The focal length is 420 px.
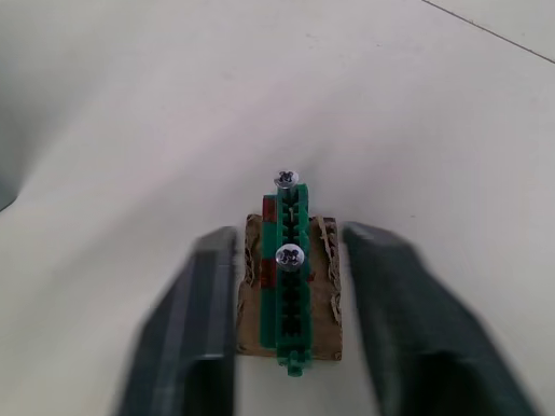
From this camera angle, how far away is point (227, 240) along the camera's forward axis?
0.096 m

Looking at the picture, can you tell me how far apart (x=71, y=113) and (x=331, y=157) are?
9.5 cm

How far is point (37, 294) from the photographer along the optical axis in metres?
0.117

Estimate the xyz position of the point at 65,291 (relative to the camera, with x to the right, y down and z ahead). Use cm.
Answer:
(-6.1, 2.4, 11.7)

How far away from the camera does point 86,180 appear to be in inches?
5.39

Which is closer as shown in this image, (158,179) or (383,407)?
(383,407)

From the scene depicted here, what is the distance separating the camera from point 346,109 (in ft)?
0.495

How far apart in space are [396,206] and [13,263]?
11.7cm

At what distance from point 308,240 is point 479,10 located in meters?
0.133

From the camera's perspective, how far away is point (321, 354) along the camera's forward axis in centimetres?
10.2

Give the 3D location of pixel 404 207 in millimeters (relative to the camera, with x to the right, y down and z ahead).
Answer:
(38, 0, 130)

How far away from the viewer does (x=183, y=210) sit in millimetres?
131

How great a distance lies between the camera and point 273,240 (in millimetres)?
116

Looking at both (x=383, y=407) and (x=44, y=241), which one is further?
(x=44, y=241)

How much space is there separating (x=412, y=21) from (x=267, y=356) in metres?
0.144

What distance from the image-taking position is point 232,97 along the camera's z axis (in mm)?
155

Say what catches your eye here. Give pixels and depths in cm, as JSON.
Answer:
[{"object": "green screw-holding circuit board", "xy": [286, 287], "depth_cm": 10.3}]

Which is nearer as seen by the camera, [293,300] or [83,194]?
[293,300]
